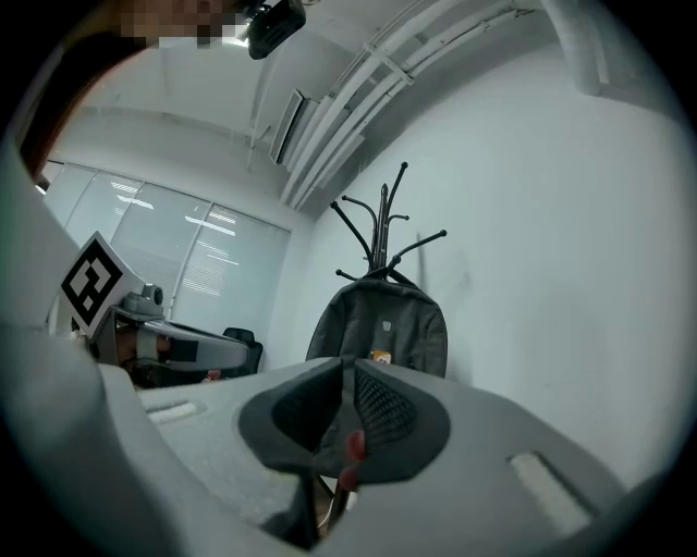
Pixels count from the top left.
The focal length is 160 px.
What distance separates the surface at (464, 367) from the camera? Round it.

40 centimetres

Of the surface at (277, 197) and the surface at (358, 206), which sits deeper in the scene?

the surface at (277, 197)

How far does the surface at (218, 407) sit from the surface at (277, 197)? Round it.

262 centimetres

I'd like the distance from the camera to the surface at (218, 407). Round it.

4 centimetres

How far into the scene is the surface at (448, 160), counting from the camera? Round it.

66 centimetres

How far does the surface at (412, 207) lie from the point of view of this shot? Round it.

80 centimetres

